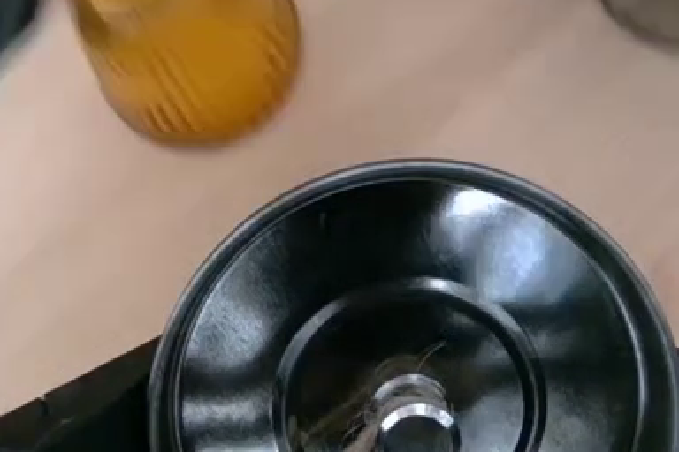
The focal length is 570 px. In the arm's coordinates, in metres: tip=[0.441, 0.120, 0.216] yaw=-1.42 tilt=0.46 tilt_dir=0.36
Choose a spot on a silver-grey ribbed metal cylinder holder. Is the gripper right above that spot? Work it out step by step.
Silver-grey ribbed metal cylinder holder: at (409, 378)
Spot straight below the gripper: (404, 357)
Error right in the picture ≈ 0.002 m
Error up in the picture ≈ 0.000 m
Picture right, in the arm's axes = (cos(yaw), sin(yaw)) = (cos(-1.42), sin(-1.42)) = (0.150, -0.989)
Picture up, in the arm's axes = (-sin(yaw), cos(yaw)) = (0.989, 0.150)
Move = error right × picture right + error up × picture up = 0.002 × (0.150, -0.989) + 0.000 × (0.989, 0.150) = (0.000, -0.002) m
Target = tip + move = (0.441, 0.120) + (0.000, -0.002) = (0.441, 0.118) m
Length of the move = √(0.000² + (-0.002)²) = 0.002 m
Lined up (within 0.02 m)? 0.002 < 0.02, so yes
